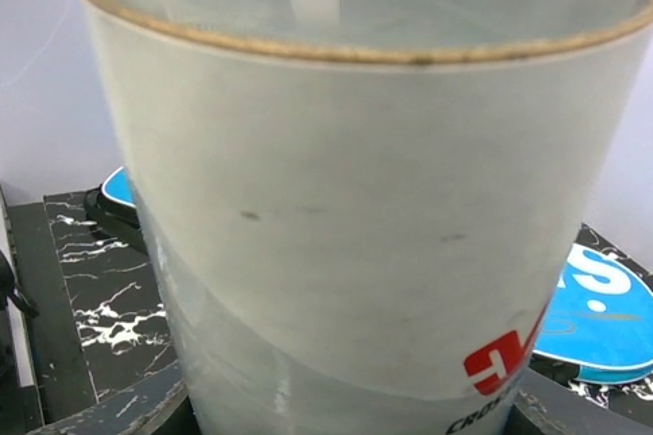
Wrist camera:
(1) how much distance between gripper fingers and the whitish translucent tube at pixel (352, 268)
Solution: roughly 10cm
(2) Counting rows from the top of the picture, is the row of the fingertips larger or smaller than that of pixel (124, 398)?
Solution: smaller
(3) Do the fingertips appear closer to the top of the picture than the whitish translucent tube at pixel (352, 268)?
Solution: no
